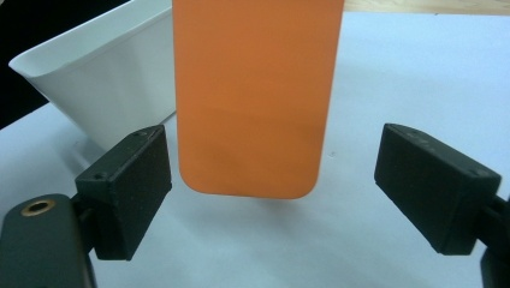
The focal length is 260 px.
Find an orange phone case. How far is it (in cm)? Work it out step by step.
Position in the image: (255, 46)
Opposite edges: (177, 99), (328, 99)
Size in the image = 328 − 177 = 151 px
Actual size ≈ 7.4 cm
Distance from the camera = focal length × actual size ÷ size in the image = 260 × 7.4 ÷ 151 = 12.7 cm
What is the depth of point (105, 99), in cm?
22.0
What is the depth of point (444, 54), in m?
0.251
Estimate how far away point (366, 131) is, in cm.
20.6
